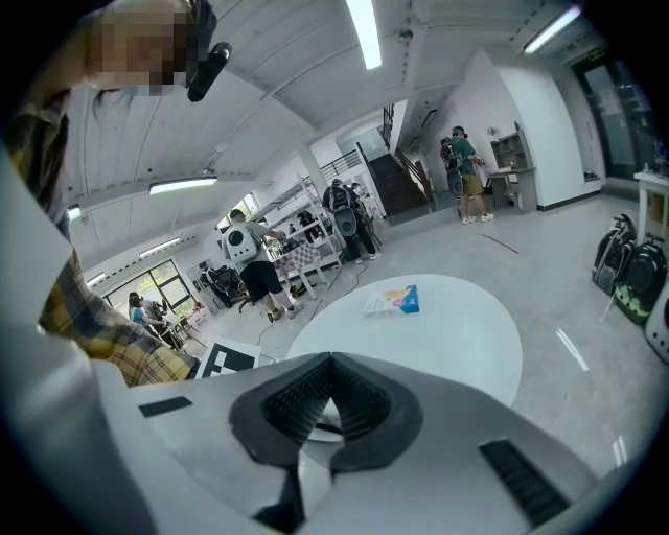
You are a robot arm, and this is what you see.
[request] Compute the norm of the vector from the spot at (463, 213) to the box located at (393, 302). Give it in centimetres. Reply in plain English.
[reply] Straight line: 301 centimeters.
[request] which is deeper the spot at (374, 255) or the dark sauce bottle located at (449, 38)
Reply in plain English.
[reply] I'd need a view that shows the dark sauce bottle, and this one doesn't.
